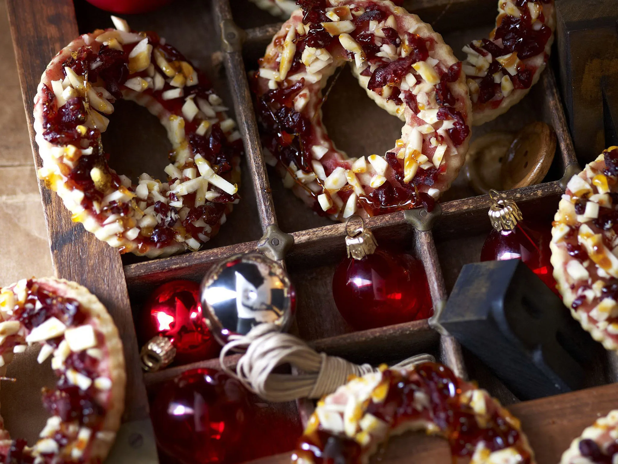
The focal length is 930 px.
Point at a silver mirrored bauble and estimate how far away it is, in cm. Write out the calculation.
Position in the image: (246, 295)
Endpoints: (202, 305), (292, 286)
Apparent size = √((292 - 202)² + (305 - 286)²) = 92 px
Actual size ≈ 2.8 cm
Depth = focal length · actual size / apparent size = 930 · 2.8 / 92 = 28.3 cm
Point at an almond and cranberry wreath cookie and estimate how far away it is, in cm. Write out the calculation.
Position in the image: (184, 125)
Endpoints: (73, 41), (199, 247)
Apparent size = √((199 - 73)² + (247 - 41)²) = 241 px
Actual size ≈ 8.2 cm
Depth = focal length · actual size / apparent size = 930 · 8.2 / 241 = 31.6 cm
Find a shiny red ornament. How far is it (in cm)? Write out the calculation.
Position in the image: (382, 289)
Endpoints: (332, 289), (429, 292)
Apparent size = √((429 - 332)² + (292 - 289)²) = 97 px
Actual size ≈ 3.2 cm
Depth = focal length · actual size / apparent size = 930 · 3.2 / 97 = 30.7 cm
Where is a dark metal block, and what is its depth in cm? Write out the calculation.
Position in the image: (517, 328)
Endpoints: (460, 276), (581, 385)
Apparent size = √((581 - 460)² + (385 - 276)²) = 163 px
Actual size ≈ 5.0 cm
Depth = focal length · actual size / apparent size = 930 · 5.0 / 163 = 28.5 cm
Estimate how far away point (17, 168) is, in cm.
34.7
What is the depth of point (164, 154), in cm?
34.3
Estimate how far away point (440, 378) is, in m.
0.274
